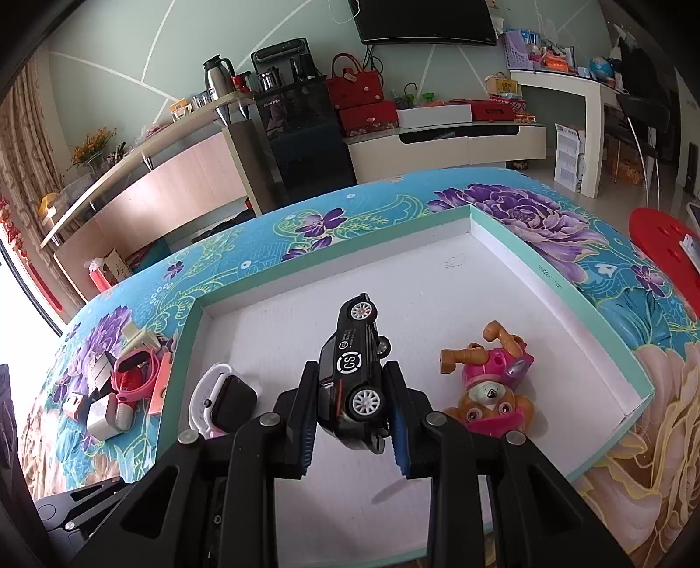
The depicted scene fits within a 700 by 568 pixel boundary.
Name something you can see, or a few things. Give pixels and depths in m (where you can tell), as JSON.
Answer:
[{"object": "black toy car", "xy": [355, 372], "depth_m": 0.098}, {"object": "red stool", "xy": [665, 245]}]

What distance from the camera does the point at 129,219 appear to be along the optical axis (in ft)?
3.911

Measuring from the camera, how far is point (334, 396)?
9.4cm

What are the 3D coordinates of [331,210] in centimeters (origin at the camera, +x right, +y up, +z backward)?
(-2.4, 12.3, -35.2)

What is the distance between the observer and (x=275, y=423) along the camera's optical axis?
3.02 inches

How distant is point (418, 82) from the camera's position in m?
1.178

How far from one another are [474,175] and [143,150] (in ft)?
3.557

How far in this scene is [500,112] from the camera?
111.4 cm

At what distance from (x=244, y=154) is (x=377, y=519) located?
1123mm

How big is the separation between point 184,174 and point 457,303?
1523mm

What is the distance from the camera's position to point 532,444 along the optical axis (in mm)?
60

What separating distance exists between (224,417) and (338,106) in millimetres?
1465

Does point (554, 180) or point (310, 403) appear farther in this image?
point (554, 180)

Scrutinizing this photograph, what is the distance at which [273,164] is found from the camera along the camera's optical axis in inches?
53.41

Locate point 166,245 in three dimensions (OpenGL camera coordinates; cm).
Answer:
(-127.3, 38.7, -153.9)

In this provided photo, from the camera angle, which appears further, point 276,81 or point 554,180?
point 554,180

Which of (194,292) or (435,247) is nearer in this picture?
(435,247)

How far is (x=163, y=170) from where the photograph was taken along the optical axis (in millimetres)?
1085
